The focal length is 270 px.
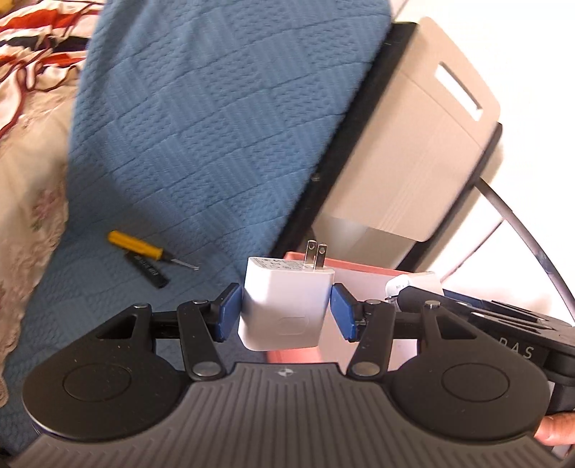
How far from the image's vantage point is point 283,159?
1.223ft

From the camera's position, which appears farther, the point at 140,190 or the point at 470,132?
the point at 470,132

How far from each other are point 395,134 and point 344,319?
35.1 cm

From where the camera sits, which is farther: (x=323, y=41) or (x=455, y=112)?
(x=455, y=112)

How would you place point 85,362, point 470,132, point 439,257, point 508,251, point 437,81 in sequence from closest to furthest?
point 85,362, point 437,81, point 470,132, point 508,251, point 439,257

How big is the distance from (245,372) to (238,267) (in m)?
0.42

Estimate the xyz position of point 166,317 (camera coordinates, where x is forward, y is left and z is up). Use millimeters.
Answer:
(88, 45, -33)

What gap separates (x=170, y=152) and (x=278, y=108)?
0.522ft

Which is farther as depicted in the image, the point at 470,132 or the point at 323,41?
the point at 470,132

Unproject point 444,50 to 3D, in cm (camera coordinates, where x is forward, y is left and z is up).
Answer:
(30.2, -24.7, 27.9)

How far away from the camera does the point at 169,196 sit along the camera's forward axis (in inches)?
14.67

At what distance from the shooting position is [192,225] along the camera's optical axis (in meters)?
0.41

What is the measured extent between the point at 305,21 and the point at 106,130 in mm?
305

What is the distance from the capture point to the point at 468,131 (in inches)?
16.20

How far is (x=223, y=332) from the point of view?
9.8 cm

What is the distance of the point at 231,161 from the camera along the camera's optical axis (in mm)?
364

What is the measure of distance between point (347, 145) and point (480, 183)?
501 millimetres

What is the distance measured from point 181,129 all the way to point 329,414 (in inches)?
14.19

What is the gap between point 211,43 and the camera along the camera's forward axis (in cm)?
27.1

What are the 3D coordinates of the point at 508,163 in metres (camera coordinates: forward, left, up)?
(0.520, -0.584, 0.168)

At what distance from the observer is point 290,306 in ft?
0.43

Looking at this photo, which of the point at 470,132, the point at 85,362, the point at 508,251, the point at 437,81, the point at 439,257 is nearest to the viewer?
the point at 85,362

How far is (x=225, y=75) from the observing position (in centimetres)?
29.7
